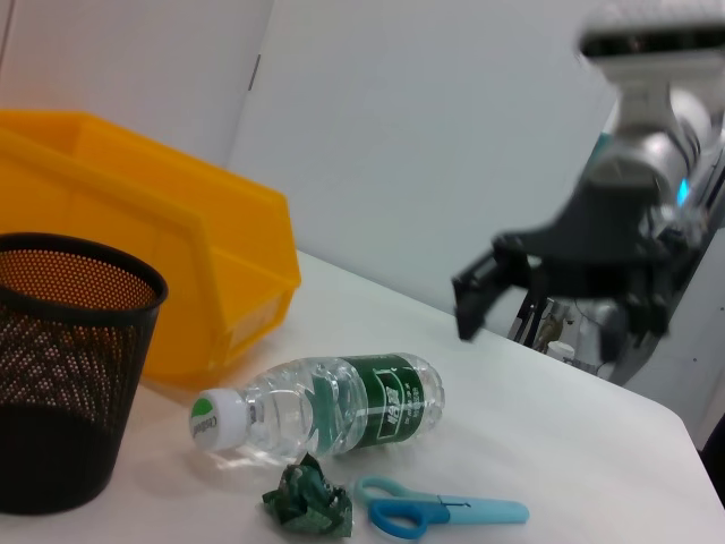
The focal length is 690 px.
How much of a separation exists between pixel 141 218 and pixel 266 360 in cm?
16.7

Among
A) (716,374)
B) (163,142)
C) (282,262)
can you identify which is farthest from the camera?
(716,374)

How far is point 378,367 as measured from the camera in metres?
0.440

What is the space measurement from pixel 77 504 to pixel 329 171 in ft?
1.887

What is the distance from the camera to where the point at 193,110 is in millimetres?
737

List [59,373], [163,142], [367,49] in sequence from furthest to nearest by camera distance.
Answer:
[367,49] → [163,142] → [59,373]

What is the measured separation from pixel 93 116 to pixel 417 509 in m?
0.393

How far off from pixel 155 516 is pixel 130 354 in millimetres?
86

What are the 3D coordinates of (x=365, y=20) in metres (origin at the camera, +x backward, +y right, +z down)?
(-0.792, 0.012, -0.290)

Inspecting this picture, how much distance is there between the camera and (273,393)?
384mm

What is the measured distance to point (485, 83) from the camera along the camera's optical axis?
0.771 metres

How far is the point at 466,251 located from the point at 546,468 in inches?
13.33

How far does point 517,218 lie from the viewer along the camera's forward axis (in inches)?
31.21

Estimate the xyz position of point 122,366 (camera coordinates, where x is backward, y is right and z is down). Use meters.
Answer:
(-0.309, -0.103, 0.041)

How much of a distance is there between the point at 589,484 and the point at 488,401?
0.368 feet

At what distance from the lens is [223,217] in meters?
0.541

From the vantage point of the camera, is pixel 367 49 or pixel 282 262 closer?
pixel 282 262

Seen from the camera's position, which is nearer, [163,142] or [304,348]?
[304,348]

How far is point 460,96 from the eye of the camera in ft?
2.562

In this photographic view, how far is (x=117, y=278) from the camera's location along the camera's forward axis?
0.348 metres

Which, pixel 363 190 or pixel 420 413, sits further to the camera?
pixel 363 190

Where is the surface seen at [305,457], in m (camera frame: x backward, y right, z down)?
(-0.372, -0.027, 0.098)

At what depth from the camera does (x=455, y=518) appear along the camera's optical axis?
40.9cm
